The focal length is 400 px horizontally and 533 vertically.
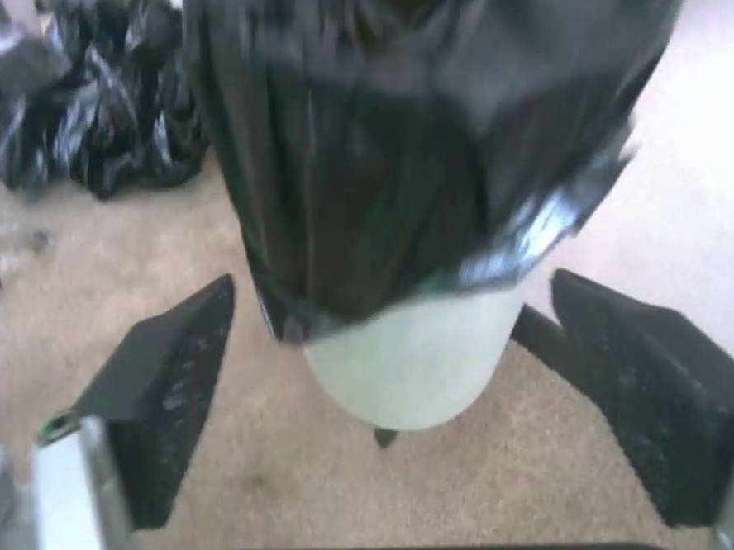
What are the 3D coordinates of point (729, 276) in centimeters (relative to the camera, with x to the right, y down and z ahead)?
(37.9, 0.1, 42.4)

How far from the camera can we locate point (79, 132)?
2.516ft

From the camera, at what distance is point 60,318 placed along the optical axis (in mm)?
576

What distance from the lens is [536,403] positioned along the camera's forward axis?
0.549 metres

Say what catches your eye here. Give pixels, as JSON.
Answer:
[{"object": "trash bin", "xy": [413, 369]}]

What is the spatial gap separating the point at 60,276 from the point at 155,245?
0.474 feet

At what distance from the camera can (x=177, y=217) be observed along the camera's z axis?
0.750m

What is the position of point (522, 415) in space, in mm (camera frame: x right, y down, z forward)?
(207, 141, 537)

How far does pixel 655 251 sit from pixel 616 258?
41 mm

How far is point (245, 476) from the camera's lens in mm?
465

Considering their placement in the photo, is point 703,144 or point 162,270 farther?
point 162,270

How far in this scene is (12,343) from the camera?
0.541 metres

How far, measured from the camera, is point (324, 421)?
0.514m

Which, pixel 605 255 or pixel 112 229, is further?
pixel 112 229

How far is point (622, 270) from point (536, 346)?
146 mm

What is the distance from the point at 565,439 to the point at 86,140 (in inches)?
35.95

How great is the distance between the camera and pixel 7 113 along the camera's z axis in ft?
2.343
